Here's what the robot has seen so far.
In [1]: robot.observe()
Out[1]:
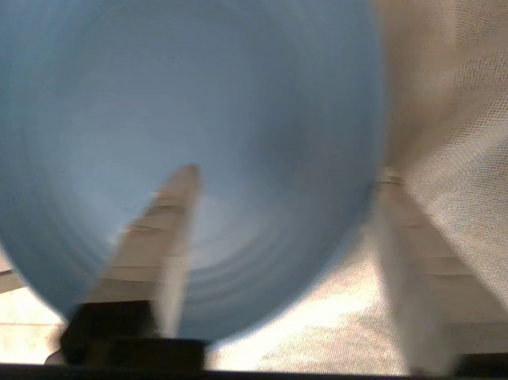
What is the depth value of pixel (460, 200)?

4.3 inches

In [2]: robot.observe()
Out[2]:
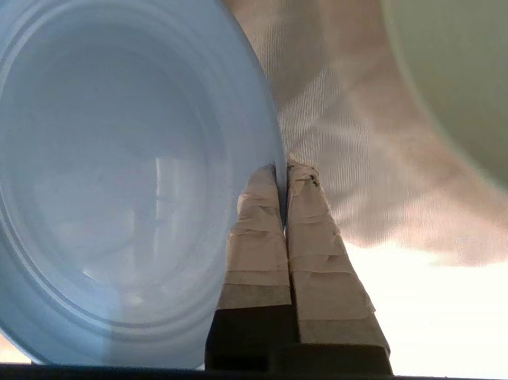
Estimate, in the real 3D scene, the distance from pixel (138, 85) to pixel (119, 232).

3.3 inches

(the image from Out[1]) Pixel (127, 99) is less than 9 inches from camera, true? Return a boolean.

true

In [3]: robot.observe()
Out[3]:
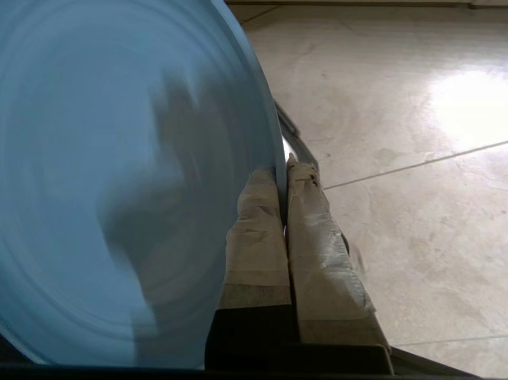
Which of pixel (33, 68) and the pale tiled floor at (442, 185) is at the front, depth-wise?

pixel (33, 68)

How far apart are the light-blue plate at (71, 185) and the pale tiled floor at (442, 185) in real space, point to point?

22.4 inches

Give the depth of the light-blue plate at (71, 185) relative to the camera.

7.1 inches

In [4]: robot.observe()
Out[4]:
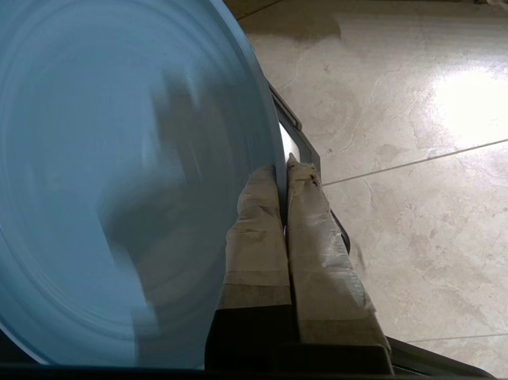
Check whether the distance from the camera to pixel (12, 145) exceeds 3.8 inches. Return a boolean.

true

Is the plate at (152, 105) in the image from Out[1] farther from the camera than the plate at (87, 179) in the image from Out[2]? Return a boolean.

false

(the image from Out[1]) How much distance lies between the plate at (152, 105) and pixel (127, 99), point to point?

0.5 inches

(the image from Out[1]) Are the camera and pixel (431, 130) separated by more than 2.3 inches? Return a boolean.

true

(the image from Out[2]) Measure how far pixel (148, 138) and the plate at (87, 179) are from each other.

1.9 inches

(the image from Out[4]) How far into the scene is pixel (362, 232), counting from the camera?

24.7 inches

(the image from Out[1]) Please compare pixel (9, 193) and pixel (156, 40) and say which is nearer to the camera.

pixel (156, 40)

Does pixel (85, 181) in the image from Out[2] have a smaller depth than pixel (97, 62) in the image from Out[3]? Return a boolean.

false

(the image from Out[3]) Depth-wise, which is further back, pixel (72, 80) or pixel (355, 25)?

pixel (355, 25)

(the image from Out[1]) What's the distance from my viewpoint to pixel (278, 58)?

5.0 inches

